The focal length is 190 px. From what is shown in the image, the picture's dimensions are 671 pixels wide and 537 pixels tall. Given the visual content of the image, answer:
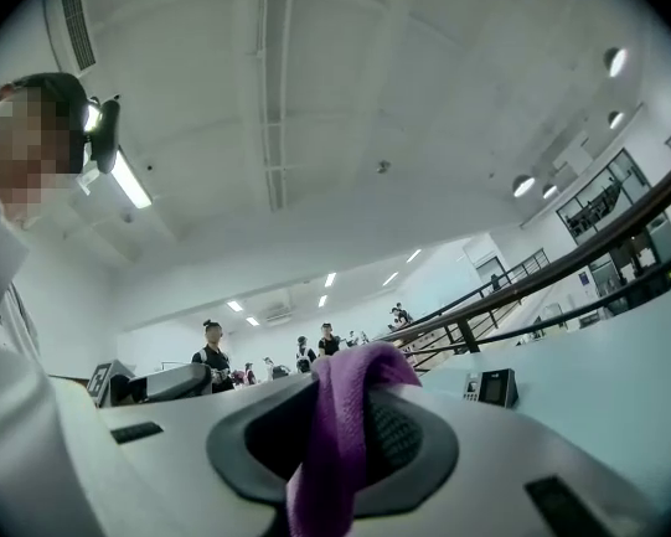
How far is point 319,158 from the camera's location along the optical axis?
2.35 metres

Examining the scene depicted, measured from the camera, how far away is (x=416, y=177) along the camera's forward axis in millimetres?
3111

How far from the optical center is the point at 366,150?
8.092 feet

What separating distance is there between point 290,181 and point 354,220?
109.9cm

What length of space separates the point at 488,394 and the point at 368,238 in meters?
2.64

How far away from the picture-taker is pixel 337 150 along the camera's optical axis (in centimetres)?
233.4

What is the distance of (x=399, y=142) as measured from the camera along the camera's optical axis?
2437 millimetres

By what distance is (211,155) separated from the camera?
5.841 feet

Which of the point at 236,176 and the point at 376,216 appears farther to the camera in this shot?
the point at 376,216

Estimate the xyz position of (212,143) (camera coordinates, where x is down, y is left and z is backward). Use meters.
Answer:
(-1.418, 1.358, -1.675)

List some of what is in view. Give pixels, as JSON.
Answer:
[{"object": "cloth", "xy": [337, 464]}]

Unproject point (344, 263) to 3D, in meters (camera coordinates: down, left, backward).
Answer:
(-0.072, -0.123, -2.647)

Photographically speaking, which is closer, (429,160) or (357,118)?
(357,118)

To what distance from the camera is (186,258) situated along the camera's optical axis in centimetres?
225.5

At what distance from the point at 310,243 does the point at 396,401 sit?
2.63 metres

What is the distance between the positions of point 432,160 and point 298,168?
7.392 ft

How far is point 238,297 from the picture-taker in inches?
88.19

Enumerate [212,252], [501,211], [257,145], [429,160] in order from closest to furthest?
1. [257,145]
2. [212,252]
3. [429,160]
4. [501,211]
